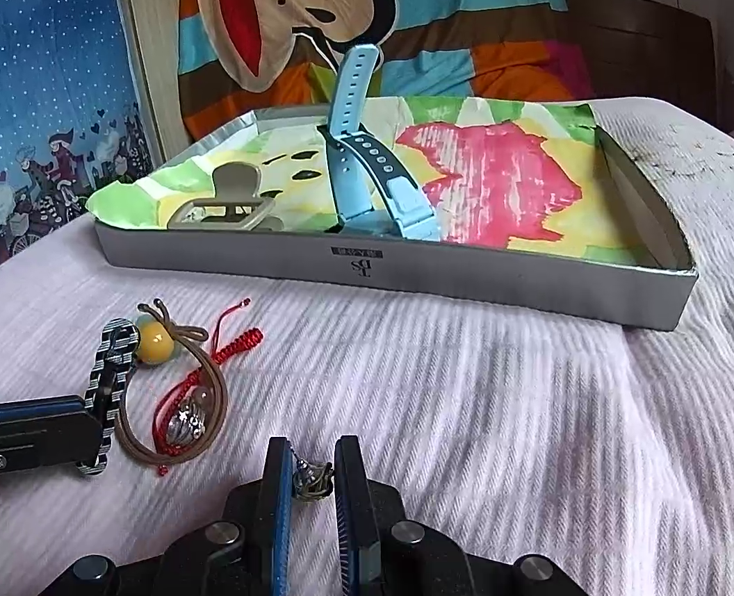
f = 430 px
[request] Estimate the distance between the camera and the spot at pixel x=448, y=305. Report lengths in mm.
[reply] 181 millimeters, roughly.
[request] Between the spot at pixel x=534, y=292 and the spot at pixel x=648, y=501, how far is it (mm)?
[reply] I'd say 104 millimeters.
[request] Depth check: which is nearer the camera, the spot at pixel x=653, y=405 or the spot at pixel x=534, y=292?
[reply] The spot at pixel x=653, y=405 is closer to the camera.
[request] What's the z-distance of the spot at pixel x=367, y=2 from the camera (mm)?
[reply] 1200 millimeters, roughly.
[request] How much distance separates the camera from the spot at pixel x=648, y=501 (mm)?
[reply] About 95 millimeters.
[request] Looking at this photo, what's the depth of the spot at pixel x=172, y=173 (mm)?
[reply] It's 316 millimeters away.
